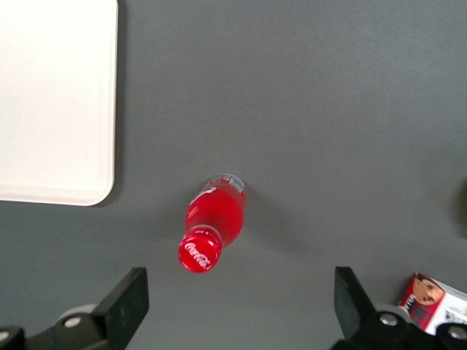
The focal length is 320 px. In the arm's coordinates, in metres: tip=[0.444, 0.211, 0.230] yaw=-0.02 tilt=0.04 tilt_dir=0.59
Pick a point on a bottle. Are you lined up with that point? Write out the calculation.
Bottle: at (211, 225)
Spot straight below the gripper: (244, 197)
Gap right in the picture: about -0.023 m
Gap up in the picture: about -0.003 m
Picture right, in the arm's axes = (cos(yaw), sin(yaw)) = (cos(-0.02), sin(-0.02)) = (1.000, -0.020)
Picture up, in the arm's axes = (-sin(yaw), cos(yaw)) = (0.020, 1.000)
Move = gap right * picture right + gap up * picture up = -0.023 * (1.000, -0.020) + (-0.003) * (0.020, 1.000) = (-0.023, -0.003) m
Goal = tip + move = (0.444, 0.211) + (-0.023, -0.003) = (0.421, 0.208) m
Distance to move = sqrt((-0.023)^2 + (-0.003)^2) = 0.023 m
Lined up (within 0.02 m)? 0.023 >= 0.02, so no
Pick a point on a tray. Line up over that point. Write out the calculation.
Tray: at (47, 88)
Spot straight below the gripper: (244, 197)
Gap right in the picture: about -0.230 m
Gap up in the picture: about 0.122 m
Picture right, in the arm's axes = (cos(yaw), sin(yaw)) = (cos(-0.02), sin(-0.02)) = (1.000, -0.020)
Picture up, in the arm's axes = (-sin(yaw), cos(yaw)) = (0.020, 1.000)
Move = gap right * picture right + gap up * picture up = -0.230 * (1.000, -0.020) + 0.122 * (0.020, 1.000) = (-0.228, 0.127) m
Goal = tip + move = (0.444, 0.211) + (-0.228, 0.127) = (0.216, 0.338) m
Distance to move = sqrt((-0.228)^2 + 0.127^2) = 0.261 m
Lined up before the move (within 0.02 m)? 0.261 >= 0.02, so no
